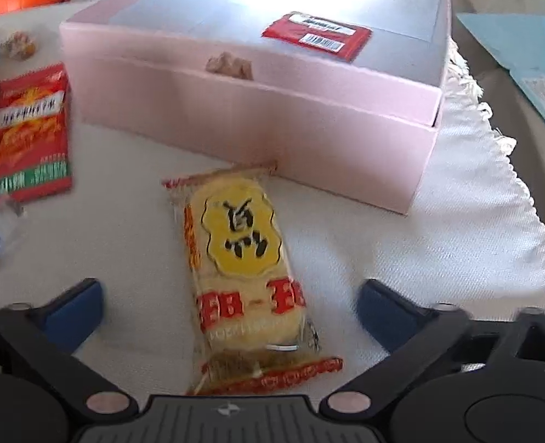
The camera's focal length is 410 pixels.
I want the depth gap: how far behind point (212, 280) is point (101, 228) (cm)? A rough figure will do. 4 cm
Give me the depth of point (244, 181). I need it in cm. A rough figure will do. 17 cm
nearer the camera? point (500, 231) or point (188, 374) point (188, 374)
